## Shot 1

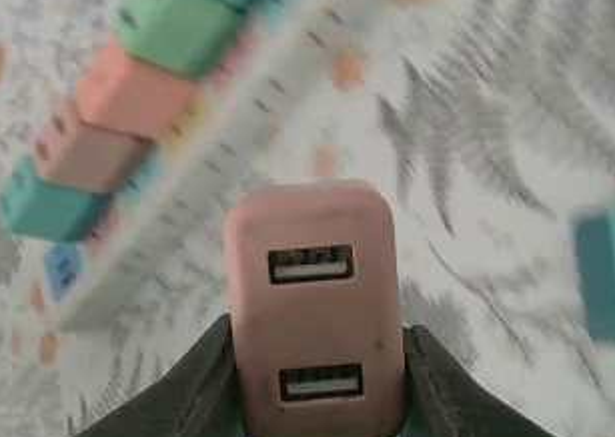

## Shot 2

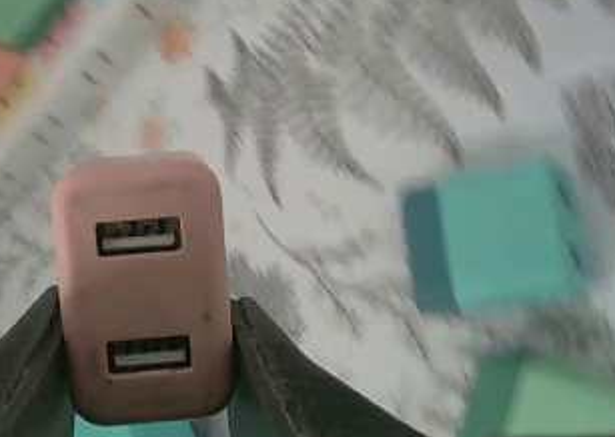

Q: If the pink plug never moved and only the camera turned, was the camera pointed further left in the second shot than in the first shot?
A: no
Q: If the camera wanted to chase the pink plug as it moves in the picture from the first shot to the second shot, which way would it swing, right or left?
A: left
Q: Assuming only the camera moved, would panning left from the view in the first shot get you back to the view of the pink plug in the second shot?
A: no
